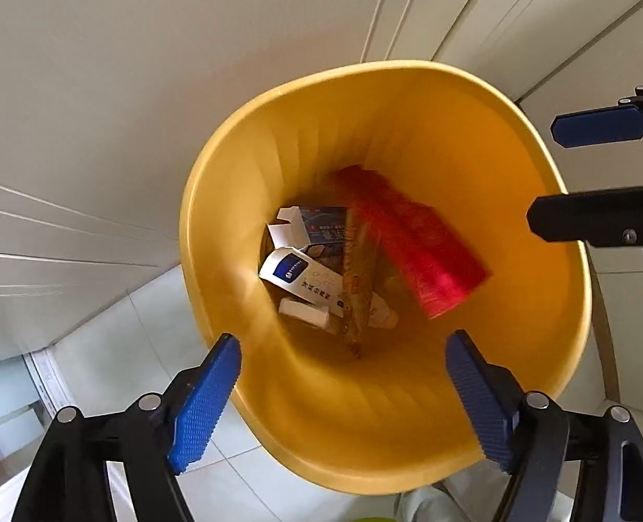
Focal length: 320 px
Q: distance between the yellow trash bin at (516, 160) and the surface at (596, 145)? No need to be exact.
54 cm.
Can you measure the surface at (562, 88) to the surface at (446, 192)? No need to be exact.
52 cm.
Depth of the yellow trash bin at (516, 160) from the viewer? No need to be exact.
17 cm.
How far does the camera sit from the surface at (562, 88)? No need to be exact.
44 cm.
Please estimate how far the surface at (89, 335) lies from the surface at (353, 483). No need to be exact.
74 cm.
